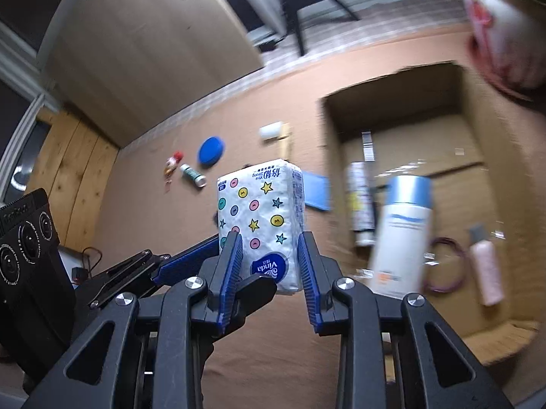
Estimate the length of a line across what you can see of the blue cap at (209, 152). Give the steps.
Physical size ≈ 5.1 cm
Edges: (201, 164), (220, 138)
Apparent size = √((220 − 201)² + (164 − 138)²) = 32 px
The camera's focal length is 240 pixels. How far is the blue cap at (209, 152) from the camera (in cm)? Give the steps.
Depth = focal length × physical size ÷ apparent size = 240 × 5.1 ÷ 32 = 38.2 cm
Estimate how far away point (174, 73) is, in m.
0.45
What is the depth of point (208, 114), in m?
0.45
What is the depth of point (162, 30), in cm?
36.5
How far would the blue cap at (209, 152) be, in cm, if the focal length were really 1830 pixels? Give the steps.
Depth = focal length × physical size ÷ apparent size = 1830 × 5.1 ÷ 32 = 291.7 cm
